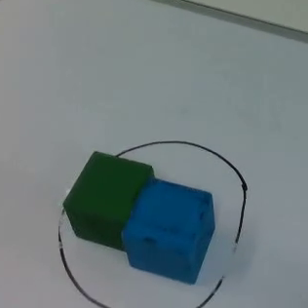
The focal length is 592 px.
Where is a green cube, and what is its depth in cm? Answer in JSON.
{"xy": [107, 198], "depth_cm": 42.2}
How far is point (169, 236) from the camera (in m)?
0.398
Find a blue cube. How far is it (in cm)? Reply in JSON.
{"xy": [169, 229], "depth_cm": 40.1}
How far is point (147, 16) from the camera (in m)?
0.640
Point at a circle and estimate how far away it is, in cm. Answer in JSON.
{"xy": [243, 182], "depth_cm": 48.8}
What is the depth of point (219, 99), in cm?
55.3
